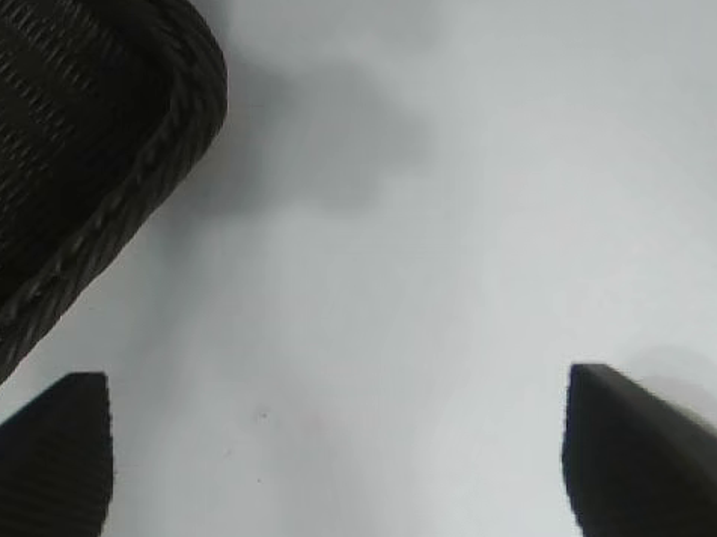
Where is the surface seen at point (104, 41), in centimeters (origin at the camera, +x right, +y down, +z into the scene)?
(-11.2, -10.0, 33.5)

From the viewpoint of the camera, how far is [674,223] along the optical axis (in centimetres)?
30.2

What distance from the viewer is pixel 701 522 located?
87 millimetres

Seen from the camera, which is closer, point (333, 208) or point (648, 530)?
point (648, 530)

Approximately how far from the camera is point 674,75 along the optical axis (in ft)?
0.986

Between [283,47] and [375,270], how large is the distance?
0.103m

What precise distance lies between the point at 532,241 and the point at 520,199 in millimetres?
17

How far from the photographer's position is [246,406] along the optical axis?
1.107 ft

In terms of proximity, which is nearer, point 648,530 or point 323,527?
point 648,530

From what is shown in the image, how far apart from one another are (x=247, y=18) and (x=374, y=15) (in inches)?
2.18

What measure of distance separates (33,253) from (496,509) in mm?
228

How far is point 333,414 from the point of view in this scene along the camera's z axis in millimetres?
330

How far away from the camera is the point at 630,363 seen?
30.7 centimetres

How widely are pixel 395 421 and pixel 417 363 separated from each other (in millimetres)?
26

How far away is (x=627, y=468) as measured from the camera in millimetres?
104

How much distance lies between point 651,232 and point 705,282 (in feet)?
0.086

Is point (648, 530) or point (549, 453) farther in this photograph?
point (549, 453)

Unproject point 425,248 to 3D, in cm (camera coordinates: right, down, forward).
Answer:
(2.7, -0.8, 32.0)

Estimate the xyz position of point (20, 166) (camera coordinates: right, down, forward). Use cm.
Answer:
(-15.4, -4.7, 34.8)

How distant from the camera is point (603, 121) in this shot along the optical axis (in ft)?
1.003

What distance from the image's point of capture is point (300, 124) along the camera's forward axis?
0.328m
